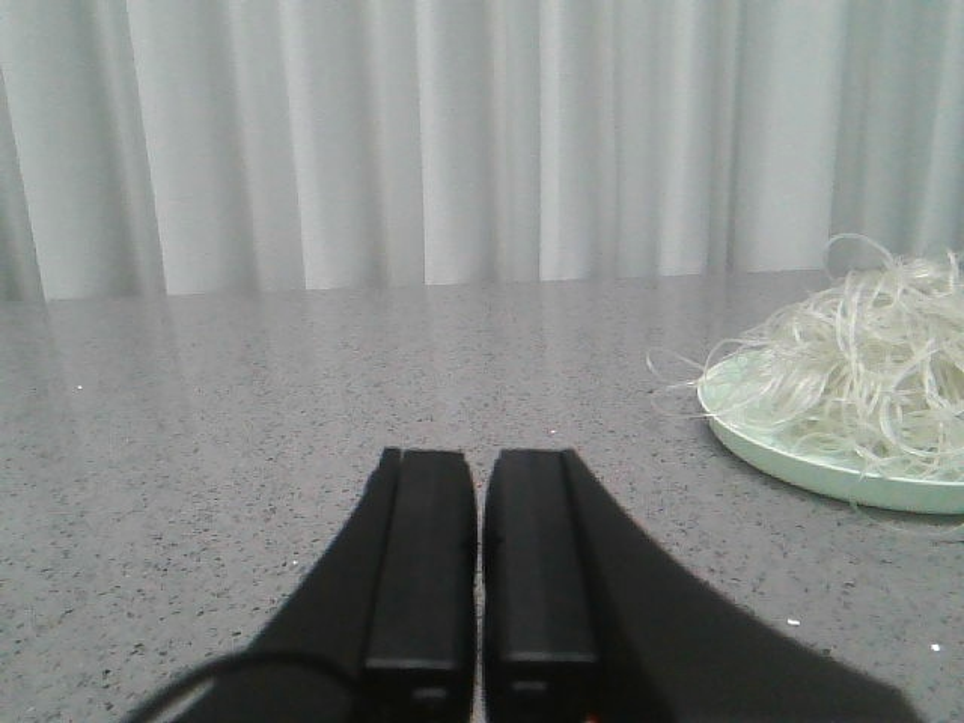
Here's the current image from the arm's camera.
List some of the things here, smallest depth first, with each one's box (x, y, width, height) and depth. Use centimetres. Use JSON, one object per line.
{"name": "light green plate", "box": [697, 357, 267, 157], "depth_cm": 32.9}
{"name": "white shredded strand pile", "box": [700, 244, 264, 236], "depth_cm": 34.7}

